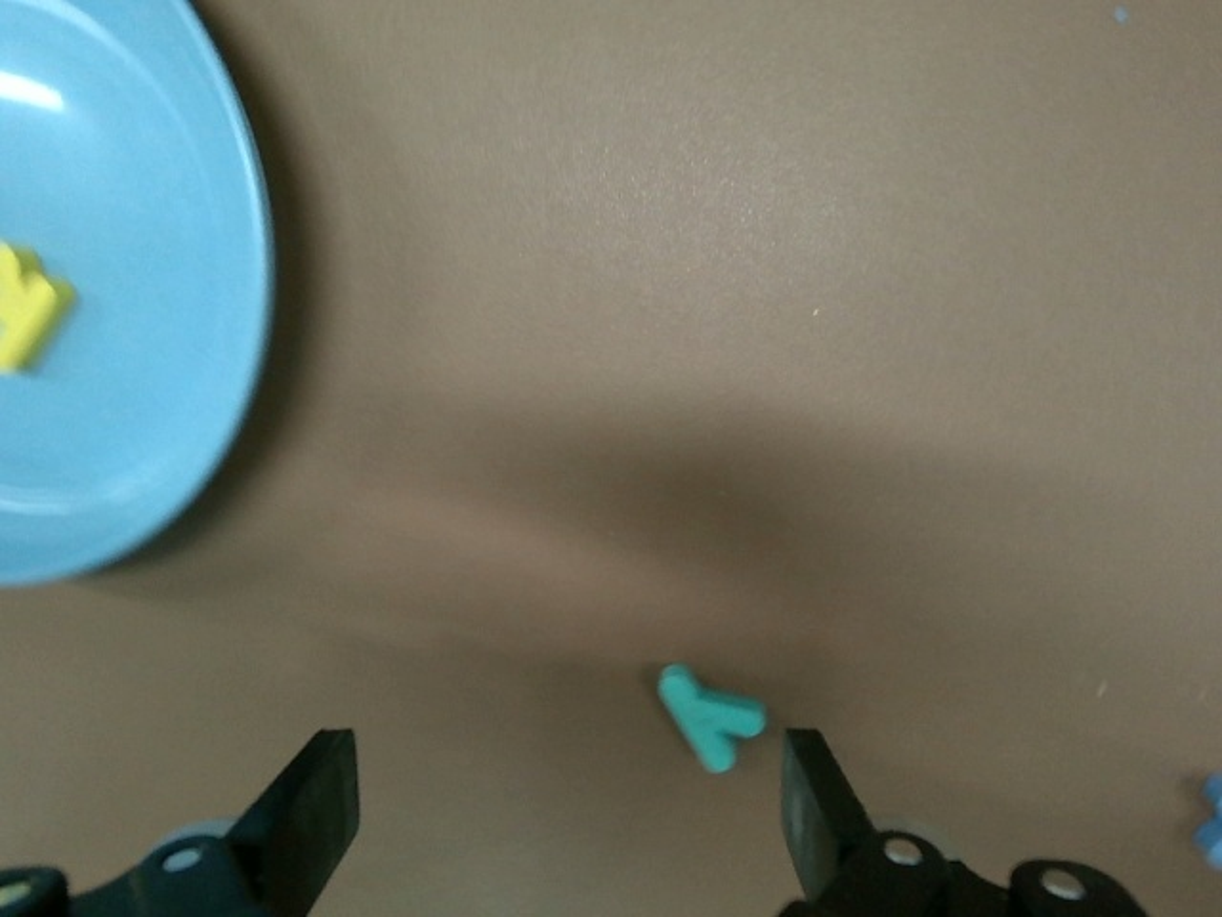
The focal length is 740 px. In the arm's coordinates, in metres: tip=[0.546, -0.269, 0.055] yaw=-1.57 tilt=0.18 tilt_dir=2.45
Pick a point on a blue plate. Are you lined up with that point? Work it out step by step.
Blue plate: pixel (134, 190)
Going straight down, the gripper lands at: (606, 625)
Offset right in the picture ≈ -0.130 m
Offset up in the picture ≈ 0.129 m
Picture right, in the arm's axes = (cos(yaw), sin(yaw)) = (cos(-1.57), sin(-1.57)) = (0.001, -1.000)
Picture up, in the arm's axes = (-sin(yaw), cos(yaw)) = (1.000, 0.001)
Move = offset right * picture right + offset up * picture up = -0.130 * (0.001, -1.000) + 0.129 * (1.000, 0.001) = (0.129, 0.130) m
Goal = tip + move = (0.546, -0.269) + (0.129, 0.130) = (0.675, -0.139) m
Length of the move = sqrt(0.129^2 + 0.130^2) = 0.183 m
Lined up (within 0.02 m)? 0.183 >= 0.02, so no
